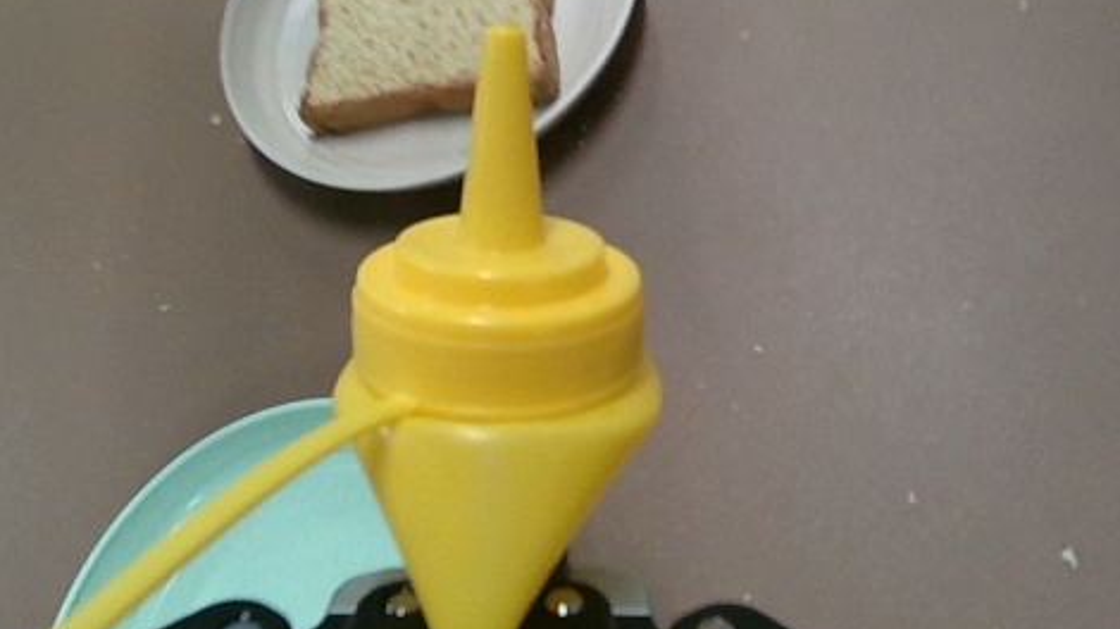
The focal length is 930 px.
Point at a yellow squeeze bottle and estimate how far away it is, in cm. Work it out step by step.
Pixel: (496, 318)
Endpoints: (354, 340), (625, 459)
Span in the image = √((625 - 354)² + (459 - 340)²) = 296 px
Physical span ≈ 3.6 cm
Depth = focal length · physical span / span in the image = 930 · 3.6 / 296 = 11.3 cm
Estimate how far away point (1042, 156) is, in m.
0.328
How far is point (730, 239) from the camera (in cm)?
34.6
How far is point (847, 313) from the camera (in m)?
0.322
